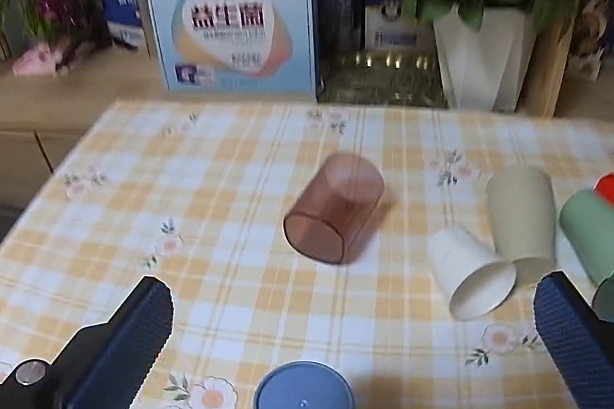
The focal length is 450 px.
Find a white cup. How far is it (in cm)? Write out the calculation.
Pixel: (473, 277)
Edges: (438, 283), (498, 256)
Apparent size = √((498 - 438)² + (283 - 256)²) = 66 px
Physical size ≈ 5.4 cm
Depth = focal length × physical size / apparent size = 450 × 5.4 / 66 = 36.8 cm
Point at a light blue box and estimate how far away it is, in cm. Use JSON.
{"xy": [233, 17], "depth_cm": 68.1}
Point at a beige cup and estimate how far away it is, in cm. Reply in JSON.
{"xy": [522, 208], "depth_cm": 39.9}
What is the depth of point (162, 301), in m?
0.103
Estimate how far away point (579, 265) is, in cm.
40.9
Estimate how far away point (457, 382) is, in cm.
31.8
